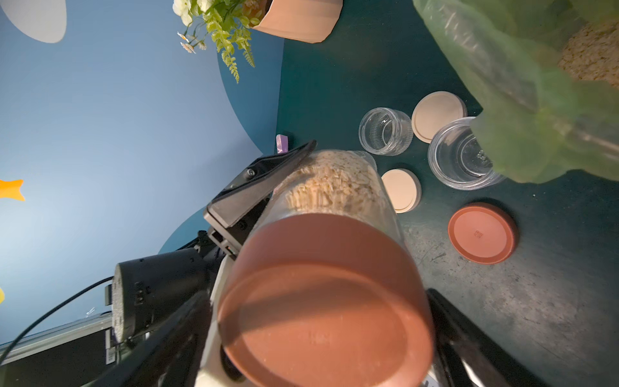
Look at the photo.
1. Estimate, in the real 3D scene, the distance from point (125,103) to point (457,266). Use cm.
80.6cm
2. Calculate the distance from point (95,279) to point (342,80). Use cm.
87.4cm
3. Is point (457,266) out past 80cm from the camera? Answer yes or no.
no
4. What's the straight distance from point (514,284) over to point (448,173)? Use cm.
17.6cm
